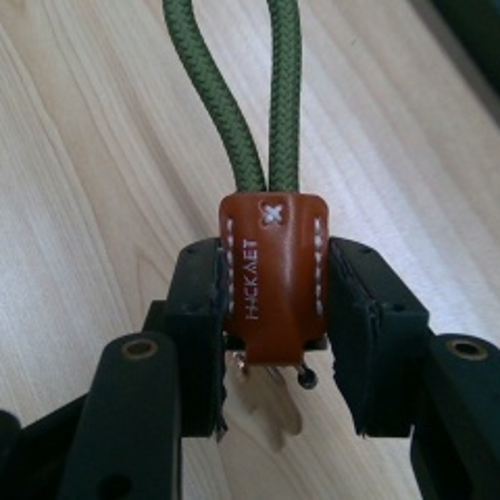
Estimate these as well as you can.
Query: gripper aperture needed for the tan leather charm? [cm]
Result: 1.9 centimeters
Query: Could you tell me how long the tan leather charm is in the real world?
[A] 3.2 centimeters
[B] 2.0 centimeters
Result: [A] 3.2 centimeters
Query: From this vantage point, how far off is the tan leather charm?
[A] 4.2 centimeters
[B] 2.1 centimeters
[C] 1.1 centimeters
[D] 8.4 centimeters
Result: [D] 8.4 centimeters
